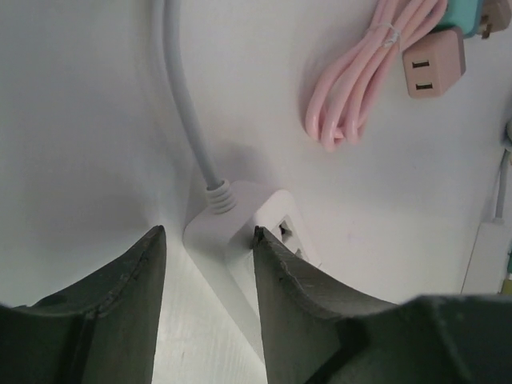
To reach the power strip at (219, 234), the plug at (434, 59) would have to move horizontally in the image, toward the left.
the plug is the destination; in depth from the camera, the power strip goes farther
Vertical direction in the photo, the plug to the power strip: down.
